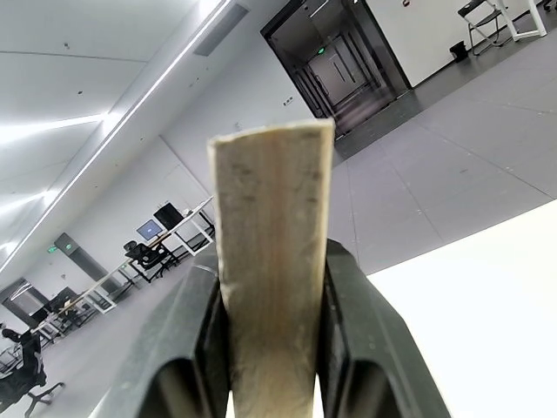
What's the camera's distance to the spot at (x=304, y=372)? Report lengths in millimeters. 70
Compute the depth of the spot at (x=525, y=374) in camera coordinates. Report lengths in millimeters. 221
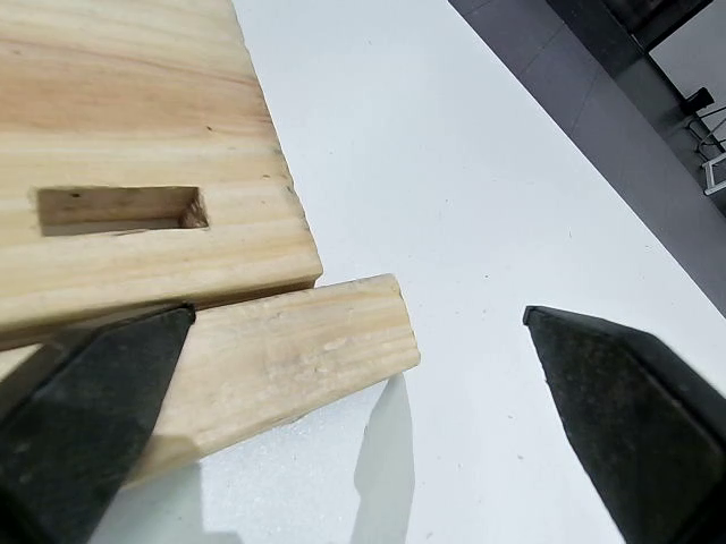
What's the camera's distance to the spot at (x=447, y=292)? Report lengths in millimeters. 168
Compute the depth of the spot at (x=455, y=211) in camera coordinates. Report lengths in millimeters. 191
